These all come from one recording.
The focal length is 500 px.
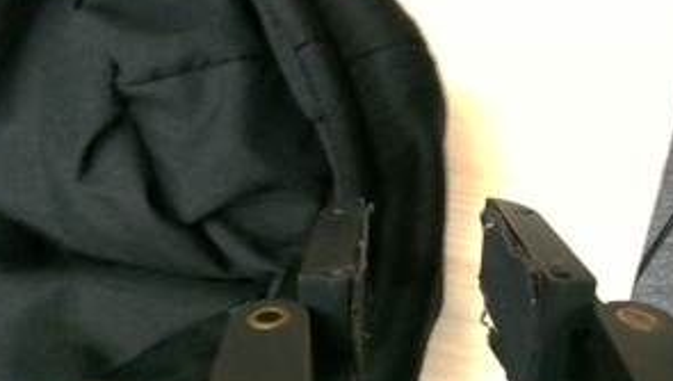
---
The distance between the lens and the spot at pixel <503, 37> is 0.154 m.
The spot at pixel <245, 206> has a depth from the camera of 0.136 m.
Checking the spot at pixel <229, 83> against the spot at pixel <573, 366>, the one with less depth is the spot at pixel <573, 366>.
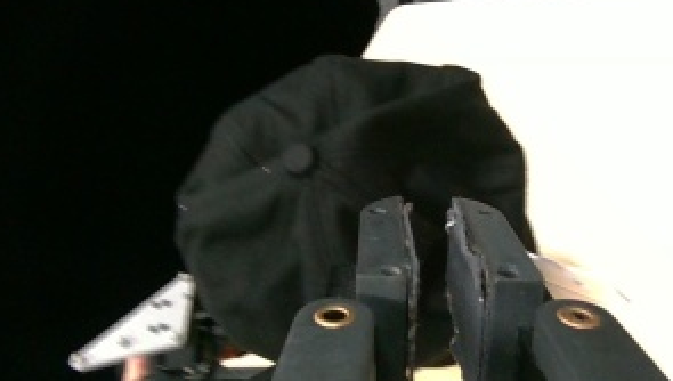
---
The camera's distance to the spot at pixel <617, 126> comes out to 0.416 m.
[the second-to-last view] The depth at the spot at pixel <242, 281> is 0.136 m.
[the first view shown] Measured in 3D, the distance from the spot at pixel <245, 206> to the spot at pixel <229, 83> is 0.032 m.
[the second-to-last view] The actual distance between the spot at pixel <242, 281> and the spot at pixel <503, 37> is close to 0.108 m.
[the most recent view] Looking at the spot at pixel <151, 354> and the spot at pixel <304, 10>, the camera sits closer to the spot at pixel <151, 354>.
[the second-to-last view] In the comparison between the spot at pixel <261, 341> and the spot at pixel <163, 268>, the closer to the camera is the spot at pixel <261, 341>.
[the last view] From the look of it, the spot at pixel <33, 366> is 1.164 m from the camera.
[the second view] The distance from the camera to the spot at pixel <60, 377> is 1.201 m.
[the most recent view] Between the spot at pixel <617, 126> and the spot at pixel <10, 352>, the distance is 1.263 m.
